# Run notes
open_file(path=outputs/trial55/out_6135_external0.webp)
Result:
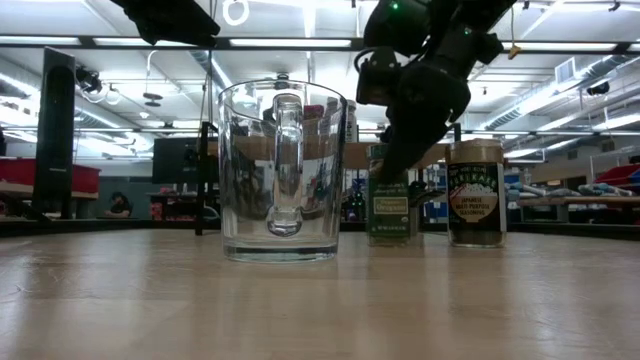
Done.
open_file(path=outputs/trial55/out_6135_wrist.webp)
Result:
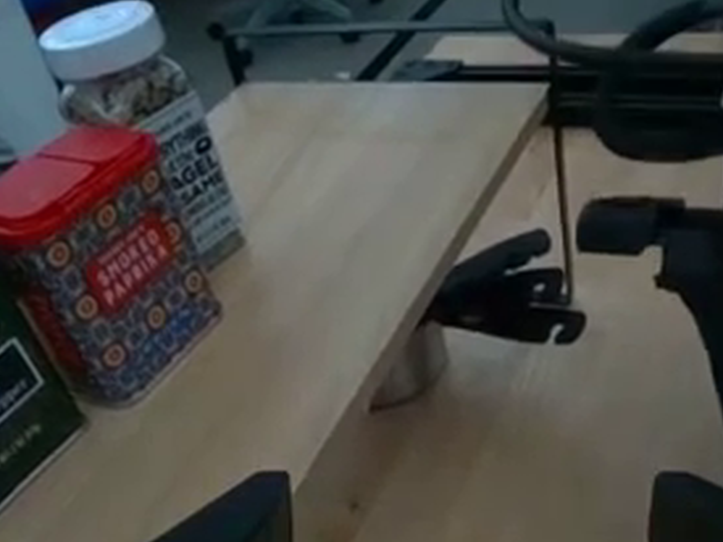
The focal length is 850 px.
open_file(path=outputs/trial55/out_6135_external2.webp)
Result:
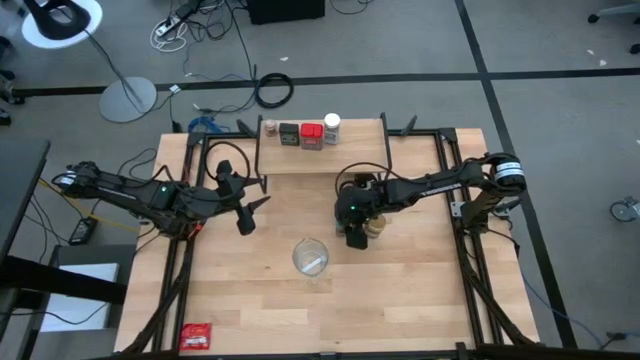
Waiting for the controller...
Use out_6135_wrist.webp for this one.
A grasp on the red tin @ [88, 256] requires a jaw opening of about 6.2 cm.
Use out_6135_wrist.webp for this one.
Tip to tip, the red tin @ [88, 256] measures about 8.9 cm.
